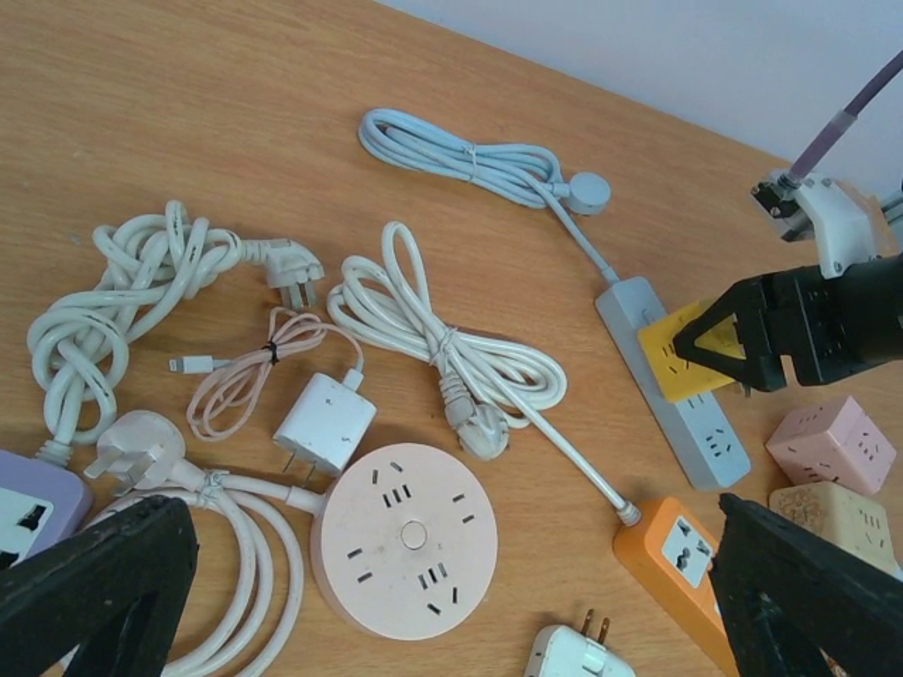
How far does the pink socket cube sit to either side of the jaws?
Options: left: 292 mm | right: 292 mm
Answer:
right: 292 mm
